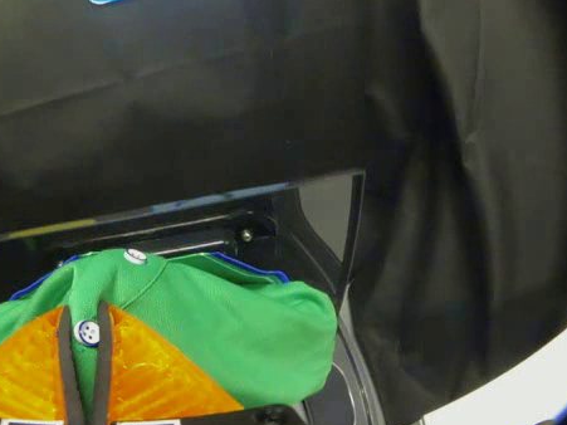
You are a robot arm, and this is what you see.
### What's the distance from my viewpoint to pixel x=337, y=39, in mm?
866 millimetres.

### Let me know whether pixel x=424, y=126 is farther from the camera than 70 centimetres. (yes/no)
Yes.

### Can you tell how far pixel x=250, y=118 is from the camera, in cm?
89.8 centimetres.

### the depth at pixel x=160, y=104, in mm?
811 millimetres.

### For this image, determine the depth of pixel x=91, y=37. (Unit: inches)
27.1 inches.

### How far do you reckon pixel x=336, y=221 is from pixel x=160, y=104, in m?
0.606 metres.

